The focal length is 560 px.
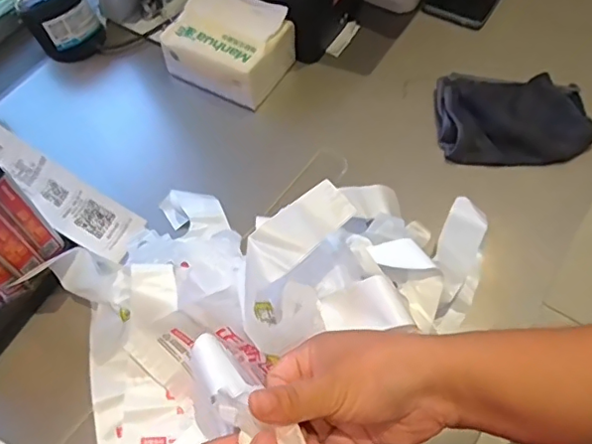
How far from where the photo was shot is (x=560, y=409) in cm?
28.7

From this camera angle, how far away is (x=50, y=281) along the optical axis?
489mm

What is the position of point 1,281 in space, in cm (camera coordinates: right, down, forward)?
(-24.8, 5.0, 46.1)

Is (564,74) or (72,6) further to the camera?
(564,74)

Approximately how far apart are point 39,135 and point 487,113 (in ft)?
1.745

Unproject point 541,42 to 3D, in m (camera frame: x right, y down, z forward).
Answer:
(0.441, -0.322, 1.019)

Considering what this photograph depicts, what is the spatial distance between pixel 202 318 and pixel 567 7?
2.923 feet

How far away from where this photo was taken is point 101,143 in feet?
2.432

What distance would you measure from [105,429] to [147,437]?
3.3 centimetres

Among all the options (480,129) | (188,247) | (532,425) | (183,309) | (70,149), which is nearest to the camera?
(532,425)

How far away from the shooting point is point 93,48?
64.8cm

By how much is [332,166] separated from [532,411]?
1.072 feet

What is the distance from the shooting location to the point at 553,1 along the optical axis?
3.152 feet

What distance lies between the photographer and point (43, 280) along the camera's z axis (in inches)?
19.34

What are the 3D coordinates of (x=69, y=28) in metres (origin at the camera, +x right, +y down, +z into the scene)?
(-0.260, -0.223, 0.634)

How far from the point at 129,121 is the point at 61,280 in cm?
32.6

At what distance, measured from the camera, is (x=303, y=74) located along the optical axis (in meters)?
0.646

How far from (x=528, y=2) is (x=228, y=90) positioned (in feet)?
2.059

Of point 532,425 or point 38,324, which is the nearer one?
point 532,425

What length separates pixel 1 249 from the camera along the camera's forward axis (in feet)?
1.468

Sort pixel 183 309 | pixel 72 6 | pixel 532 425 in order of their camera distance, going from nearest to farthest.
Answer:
pixel 532 425 < pixel 183 309 < pixel 72 6

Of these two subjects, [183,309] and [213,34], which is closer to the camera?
[183,309]

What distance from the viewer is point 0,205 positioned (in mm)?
420
